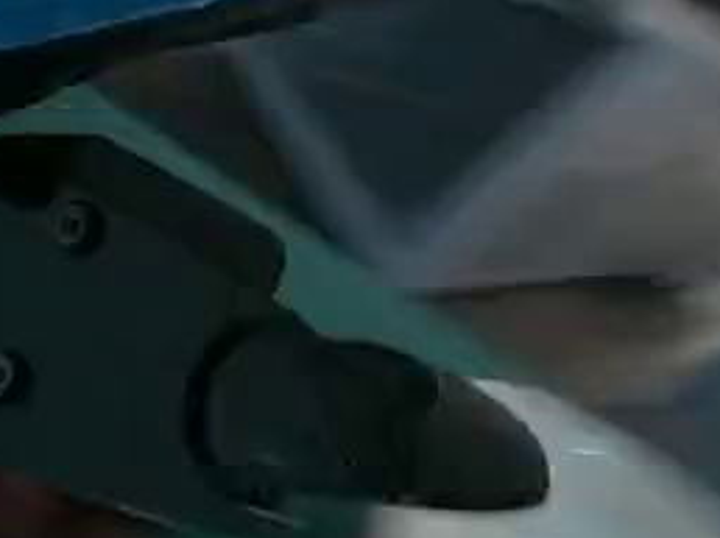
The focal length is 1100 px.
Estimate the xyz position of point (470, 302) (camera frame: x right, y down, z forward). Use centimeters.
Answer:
(23.3, 6.8, 228.0)

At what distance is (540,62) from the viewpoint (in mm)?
1923

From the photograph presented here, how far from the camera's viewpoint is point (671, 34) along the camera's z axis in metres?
1.760

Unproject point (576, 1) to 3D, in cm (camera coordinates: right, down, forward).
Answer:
(36.7, -45.5, 180.9)

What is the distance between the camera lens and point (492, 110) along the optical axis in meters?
1.998

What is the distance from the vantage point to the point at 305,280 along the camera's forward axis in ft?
1.490

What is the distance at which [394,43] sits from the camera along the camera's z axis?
7.066ft

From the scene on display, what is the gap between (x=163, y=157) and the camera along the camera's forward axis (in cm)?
43.7

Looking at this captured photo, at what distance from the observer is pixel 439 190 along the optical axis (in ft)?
6.833

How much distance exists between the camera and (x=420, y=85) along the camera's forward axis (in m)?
2.113

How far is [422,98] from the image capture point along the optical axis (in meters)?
2.107
